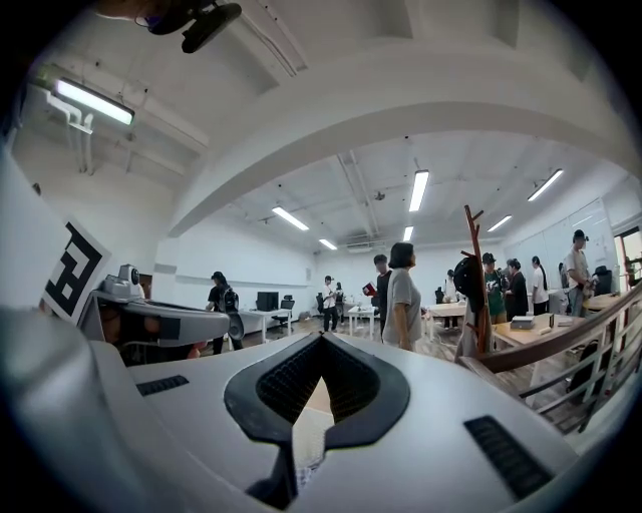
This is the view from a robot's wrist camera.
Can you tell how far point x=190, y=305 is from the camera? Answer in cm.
approx. 233 cm
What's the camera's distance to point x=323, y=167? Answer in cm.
approx. 248 cm
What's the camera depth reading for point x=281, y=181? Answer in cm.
approx. 274 cm
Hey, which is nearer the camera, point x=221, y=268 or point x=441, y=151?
point x=441, y=151
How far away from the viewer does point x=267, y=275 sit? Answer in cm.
approx. 422 cm
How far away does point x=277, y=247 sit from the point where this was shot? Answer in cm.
approx. 462 cm
